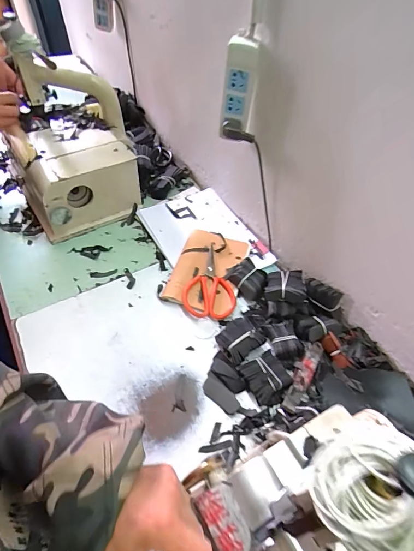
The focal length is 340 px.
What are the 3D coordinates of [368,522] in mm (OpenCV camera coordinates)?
(90, 138, 190)

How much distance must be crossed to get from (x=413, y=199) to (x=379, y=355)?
28.0cm

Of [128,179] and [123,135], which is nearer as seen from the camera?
[128,179]

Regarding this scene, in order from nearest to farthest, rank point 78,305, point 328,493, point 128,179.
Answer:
point 328,493 < point 78,305 < point 128,179

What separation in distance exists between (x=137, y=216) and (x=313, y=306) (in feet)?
1.501

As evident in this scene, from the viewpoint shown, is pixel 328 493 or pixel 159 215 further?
pixel 159 215

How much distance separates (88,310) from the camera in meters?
0.663

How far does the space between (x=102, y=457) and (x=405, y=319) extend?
472mm

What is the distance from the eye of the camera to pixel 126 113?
3.462 ft

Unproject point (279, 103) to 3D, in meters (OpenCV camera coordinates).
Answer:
(0.131, -0.309, 0.615)

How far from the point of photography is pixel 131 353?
1.996 ft

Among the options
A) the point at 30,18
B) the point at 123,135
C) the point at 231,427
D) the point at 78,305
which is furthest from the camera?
the point at 30,18

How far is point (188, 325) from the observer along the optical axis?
2.139 feet

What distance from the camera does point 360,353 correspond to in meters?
0.593

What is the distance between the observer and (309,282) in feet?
2.154

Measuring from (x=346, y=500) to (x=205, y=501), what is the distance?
21.0 centimetres

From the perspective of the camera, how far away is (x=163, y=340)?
631 millimetres

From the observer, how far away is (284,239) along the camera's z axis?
29.09 inches

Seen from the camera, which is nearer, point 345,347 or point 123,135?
point 345,347

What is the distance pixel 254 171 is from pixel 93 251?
0.392 m

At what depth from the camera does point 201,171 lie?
924 millimetres

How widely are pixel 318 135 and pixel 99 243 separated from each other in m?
0.506

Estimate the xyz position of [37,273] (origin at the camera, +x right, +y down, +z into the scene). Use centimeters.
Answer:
(-35.5, -0.5, 71.7)
